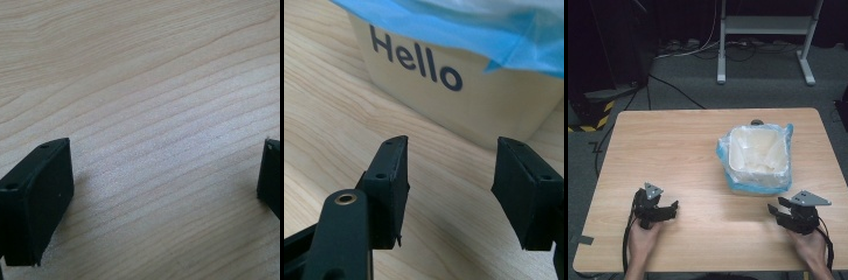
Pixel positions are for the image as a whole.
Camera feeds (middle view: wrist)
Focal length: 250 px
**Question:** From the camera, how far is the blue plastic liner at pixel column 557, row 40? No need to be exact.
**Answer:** Roughly 70 mm

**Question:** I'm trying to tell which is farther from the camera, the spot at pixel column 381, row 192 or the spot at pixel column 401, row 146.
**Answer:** The spot at pixel column 401, row 146

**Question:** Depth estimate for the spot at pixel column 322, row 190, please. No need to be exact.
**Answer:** Roughly 151 mm

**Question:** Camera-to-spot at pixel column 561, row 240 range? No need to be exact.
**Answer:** Roughly 68 mm

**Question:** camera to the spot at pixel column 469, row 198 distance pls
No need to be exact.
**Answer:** Roughly 140 mm

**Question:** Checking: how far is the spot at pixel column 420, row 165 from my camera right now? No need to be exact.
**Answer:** Roughly 156 mm

